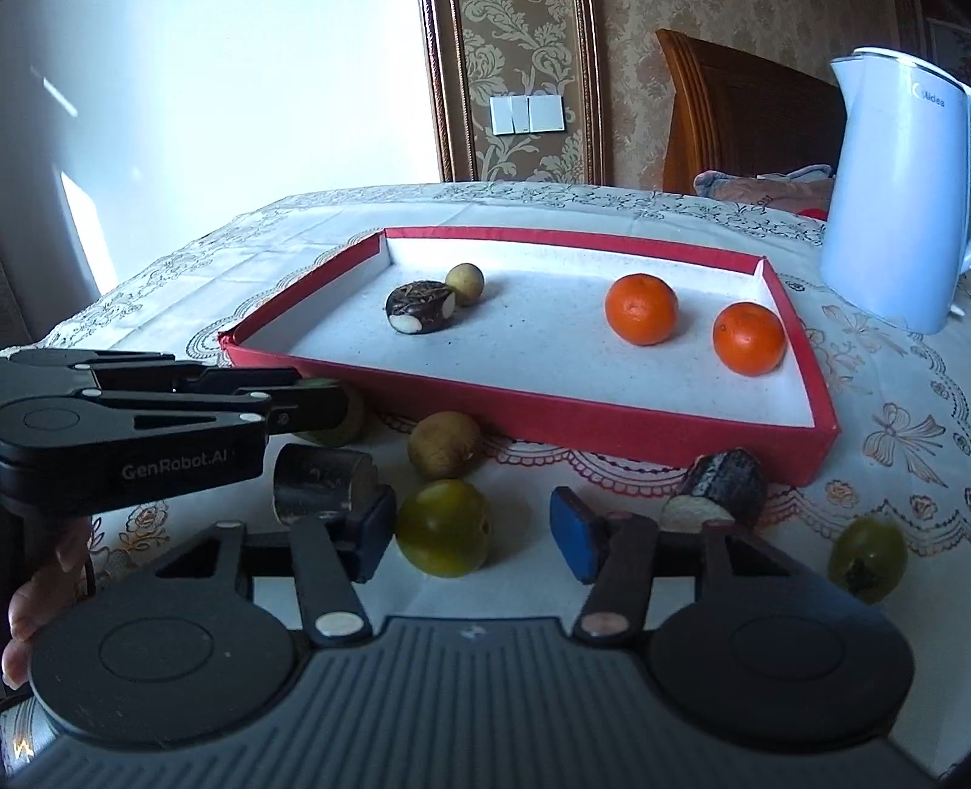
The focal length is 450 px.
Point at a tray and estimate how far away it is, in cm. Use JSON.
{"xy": [534, 363], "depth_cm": 24.6}
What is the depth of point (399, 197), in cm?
63.4
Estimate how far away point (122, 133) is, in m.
0.712
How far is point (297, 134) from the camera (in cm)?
83.3
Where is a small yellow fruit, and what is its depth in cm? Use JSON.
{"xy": [443, 442], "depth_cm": 17.6}
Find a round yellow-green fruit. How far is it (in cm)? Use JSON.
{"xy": [443, 524], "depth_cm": 12.1}
